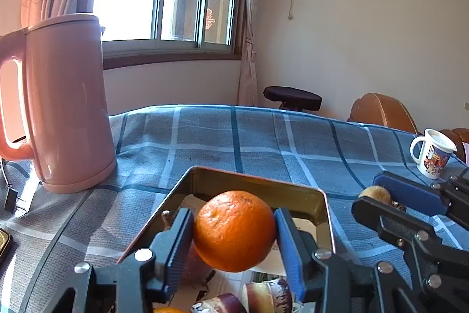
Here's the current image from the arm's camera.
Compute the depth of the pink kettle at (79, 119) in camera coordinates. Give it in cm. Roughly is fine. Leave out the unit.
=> 22
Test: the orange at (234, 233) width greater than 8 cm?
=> Nope
